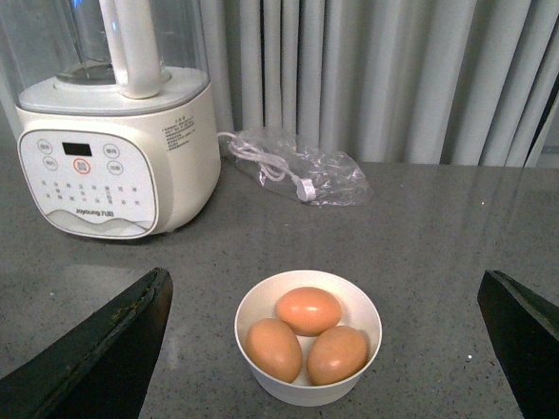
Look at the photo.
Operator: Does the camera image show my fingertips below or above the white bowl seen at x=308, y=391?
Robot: above
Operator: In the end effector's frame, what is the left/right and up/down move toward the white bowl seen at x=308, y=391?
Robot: 0.6 cm right and 18.2 cm down
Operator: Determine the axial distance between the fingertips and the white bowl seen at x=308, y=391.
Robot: 8.4 cm
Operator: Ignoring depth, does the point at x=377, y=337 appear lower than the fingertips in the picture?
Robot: yes
